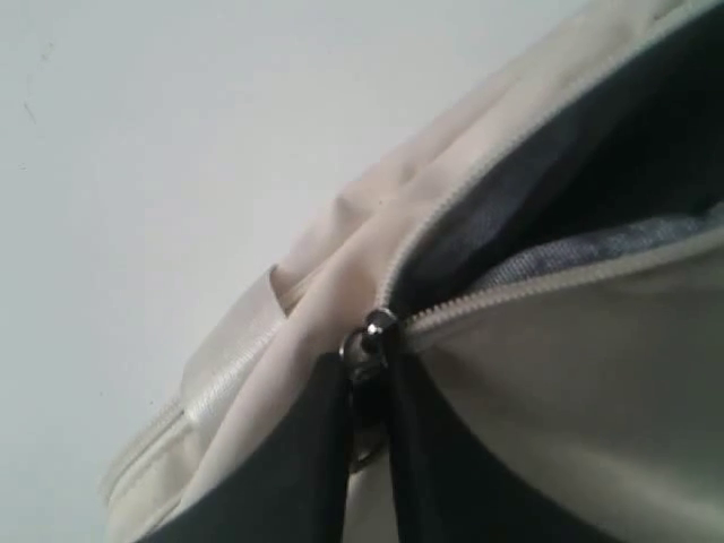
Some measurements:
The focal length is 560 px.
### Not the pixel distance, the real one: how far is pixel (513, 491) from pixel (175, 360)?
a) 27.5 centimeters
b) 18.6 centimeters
a) 27.5 centimeters

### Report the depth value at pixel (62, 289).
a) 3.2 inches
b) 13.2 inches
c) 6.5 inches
b) 13.2 inches

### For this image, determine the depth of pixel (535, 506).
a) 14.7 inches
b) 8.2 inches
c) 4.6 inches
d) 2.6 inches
d) 2.6 inches

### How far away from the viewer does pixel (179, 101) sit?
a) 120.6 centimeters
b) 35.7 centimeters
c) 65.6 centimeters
b) 35.7 centimeters

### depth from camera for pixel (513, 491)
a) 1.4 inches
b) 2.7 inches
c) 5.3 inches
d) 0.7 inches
b) 2.7 inches

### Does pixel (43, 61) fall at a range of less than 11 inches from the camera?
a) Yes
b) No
b) No

